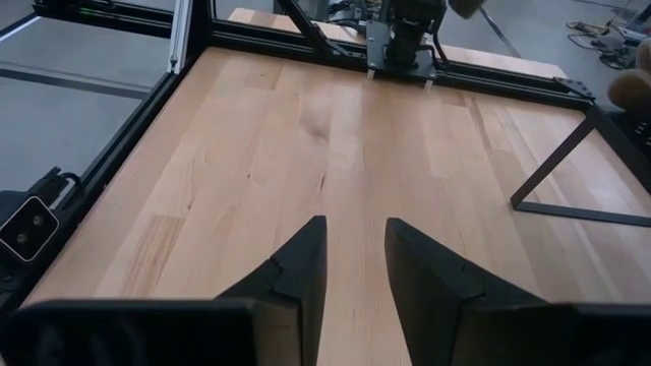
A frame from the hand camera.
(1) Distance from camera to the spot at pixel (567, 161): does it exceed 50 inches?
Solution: no
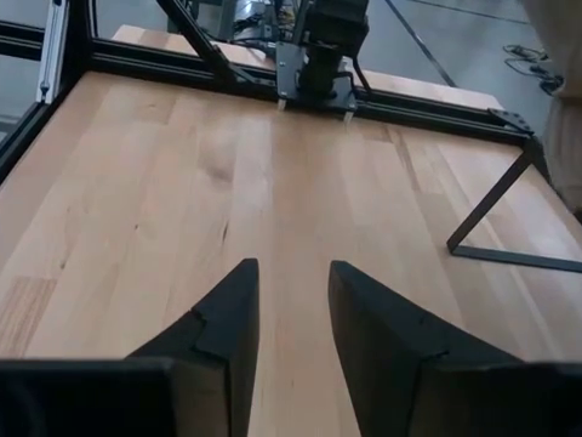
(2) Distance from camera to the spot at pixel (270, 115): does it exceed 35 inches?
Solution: no
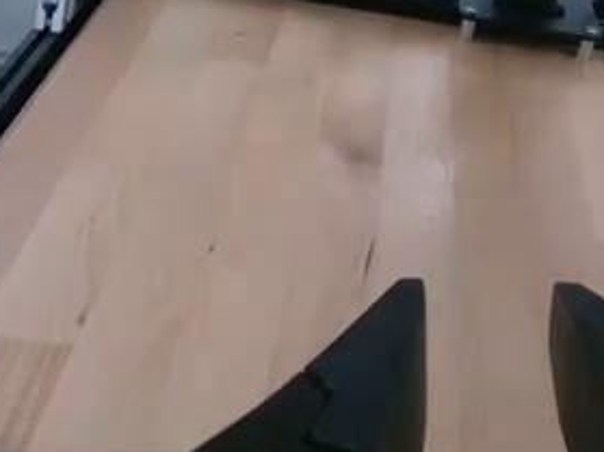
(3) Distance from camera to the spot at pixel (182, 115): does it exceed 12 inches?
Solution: yes
